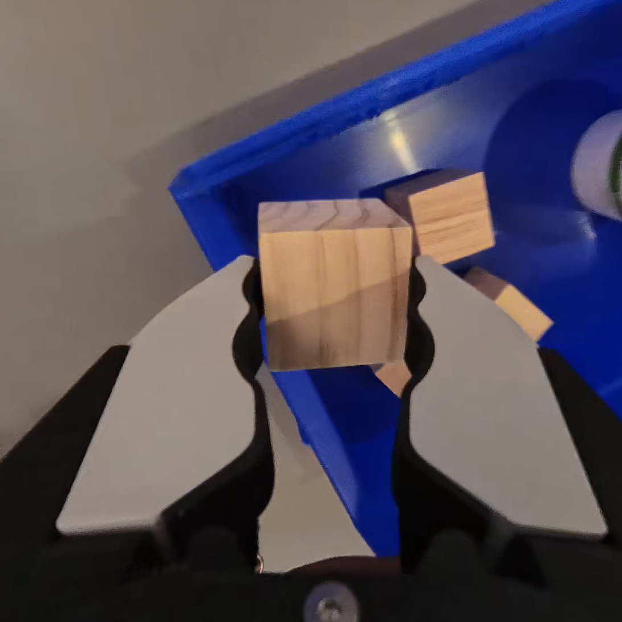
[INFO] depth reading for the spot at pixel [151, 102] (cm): 21.6
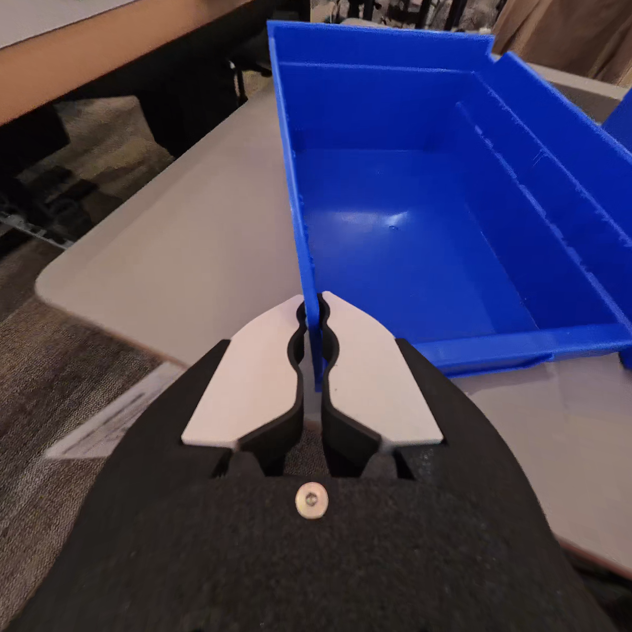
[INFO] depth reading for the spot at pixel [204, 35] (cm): 31.6
